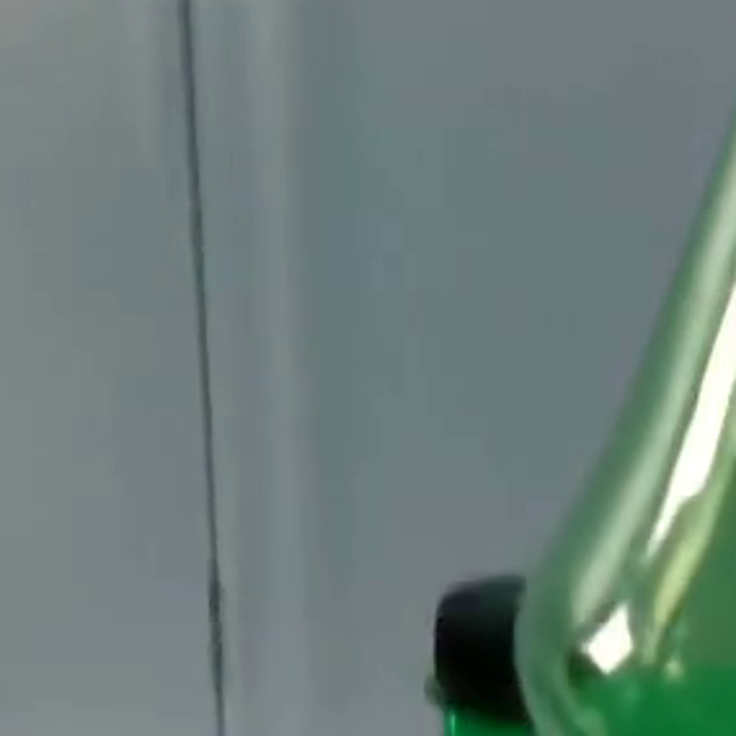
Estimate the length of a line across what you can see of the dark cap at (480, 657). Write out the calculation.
Physical size ≈ 2.2 cm
Edge pixels: (480, 579), (480, 714)
Apparent size = 714 - 579 = 135 px
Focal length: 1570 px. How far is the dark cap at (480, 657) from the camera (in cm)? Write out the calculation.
Depth = focal length × physical size / apparent size = 1570 × 2.2 / 135 = 25.6 cm
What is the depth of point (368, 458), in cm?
50.7
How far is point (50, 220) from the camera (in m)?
0.59
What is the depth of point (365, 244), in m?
0.49
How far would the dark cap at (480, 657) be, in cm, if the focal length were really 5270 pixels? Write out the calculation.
Depth = focal length × physical size / apparent size = 5270 × 2.2 / 135 = 85.9 cm
